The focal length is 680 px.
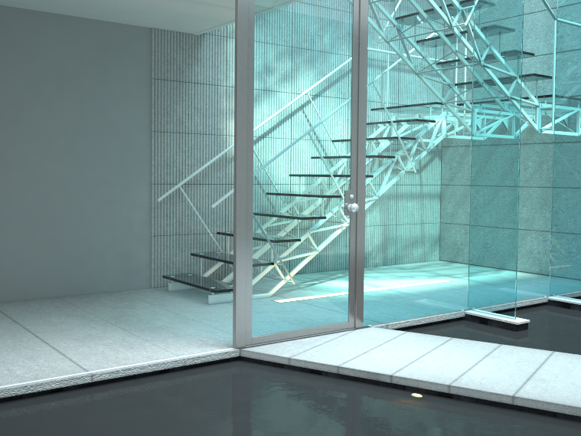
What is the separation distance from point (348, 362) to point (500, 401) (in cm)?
75

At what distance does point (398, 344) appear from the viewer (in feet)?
11.8

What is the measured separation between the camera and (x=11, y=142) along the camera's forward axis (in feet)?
15.4

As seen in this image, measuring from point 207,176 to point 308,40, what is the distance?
2.15m

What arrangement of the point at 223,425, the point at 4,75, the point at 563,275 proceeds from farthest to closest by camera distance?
the point at 563,275
the point at 4,75
the point at 223,425

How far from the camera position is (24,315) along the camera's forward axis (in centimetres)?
430

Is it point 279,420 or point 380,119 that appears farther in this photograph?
point 380,119

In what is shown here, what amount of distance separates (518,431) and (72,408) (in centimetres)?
175

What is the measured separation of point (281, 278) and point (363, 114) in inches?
41.9

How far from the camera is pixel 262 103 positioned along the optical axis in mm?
3501

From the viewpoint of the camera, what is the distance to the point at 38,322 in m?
4.08

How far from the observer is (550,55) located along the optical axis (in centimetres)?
492

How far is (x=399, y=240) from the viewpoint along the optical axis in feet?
13.5

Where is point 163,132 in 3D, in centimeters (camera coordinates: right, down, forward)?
(-99, -66, 532)

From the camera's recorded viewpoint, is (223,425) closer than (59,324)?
Yes

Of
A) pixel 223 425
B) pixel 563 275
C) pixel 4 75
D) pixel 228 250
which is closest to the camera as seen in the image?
pixel 223 425

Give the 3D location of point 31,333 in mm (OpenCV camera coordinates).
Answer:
(-1420, 634, 3807)

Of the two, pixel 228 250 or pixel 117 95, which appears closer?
pixel 117 95

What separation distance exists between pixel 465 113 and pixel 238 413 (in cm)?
261

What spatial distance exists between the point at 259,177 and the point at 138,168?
199 centimetres

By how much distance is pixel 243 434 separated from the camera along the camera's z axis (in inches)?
98.5

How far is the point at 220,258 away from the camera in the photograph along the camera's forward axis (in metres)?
5.04

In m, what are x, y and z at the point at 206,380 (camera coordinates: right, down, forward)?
(-0.39, 0.75, 3.15)
